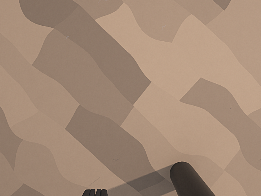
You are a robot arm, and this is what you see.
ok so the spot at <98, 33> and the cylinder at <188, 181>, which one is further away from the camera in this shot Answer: spot at <98, 33>
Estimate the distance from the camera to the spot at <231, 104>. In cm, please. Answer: 21.6
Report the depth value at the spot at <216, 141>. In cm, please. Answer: 21.7
